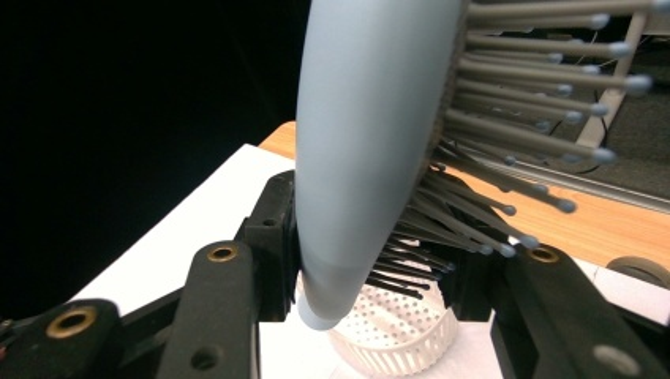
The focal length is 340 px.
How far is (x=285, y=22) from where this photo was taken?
4.388 ft

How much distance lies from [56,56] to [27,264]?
1.803 feet

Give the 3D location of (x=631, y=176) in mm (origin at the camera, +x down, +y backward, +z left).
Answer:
(-42, -1099, -958)

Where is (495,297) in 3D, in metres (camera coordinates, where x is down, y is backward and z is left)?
(0.024, -0.077, -0.036)

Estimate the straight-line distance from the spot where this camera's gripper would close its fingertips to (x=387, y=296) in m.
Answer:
0.24

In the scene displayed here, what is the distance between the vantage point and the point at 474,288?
8.0cm

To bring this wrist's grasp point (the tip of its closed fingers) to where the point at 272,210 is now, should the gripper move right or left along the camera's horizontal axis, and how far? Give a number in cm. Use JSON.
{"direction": "left", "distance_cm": 2.4}

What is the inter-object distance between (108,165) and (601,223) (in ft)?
3.73

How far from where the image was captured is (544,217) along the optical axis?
1.200ft

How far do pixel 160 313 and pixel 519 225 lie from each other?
0.38 meters

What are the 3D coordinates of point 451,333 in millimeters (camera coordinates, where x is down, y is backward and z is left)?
(118, -278, -95)

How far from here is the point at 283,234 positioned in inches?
3.01

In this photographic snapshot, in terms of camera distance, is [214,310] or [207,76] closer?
[214,310]

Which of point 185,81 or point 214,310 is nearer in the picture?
point 214,310

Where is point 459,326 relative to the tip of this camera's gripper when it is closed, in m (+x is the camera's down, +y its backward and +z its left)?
(0.113, -0.186, -0.100)

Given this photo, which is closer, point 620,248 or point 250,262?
point 250,262

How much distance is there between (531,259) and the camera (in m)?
0.07

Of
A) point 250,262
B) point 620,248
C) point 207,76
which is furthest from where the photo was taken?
point 207,76

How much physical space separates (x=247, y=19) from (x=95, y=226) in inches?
33.56

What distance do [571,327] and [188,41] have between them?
1258mm

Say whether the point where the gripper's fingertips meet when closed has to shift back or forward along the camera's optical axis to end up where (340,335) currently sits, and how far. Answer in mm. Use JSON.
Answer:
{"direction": "forward", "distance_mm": 195}

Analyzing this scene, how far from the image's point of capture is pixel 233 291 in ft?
0.20

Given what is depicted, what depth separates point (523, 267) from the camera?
0.223 feet

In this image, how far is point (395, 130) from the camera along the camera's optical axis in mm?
48

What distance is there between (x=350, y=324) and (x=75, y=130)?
96.2cm

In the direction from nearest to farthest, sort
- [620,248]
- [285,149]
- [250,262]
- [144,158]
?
[250,262] → [620,248] → [285,149] → [144,158]

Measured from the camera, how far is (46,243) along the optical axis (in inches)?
36.48
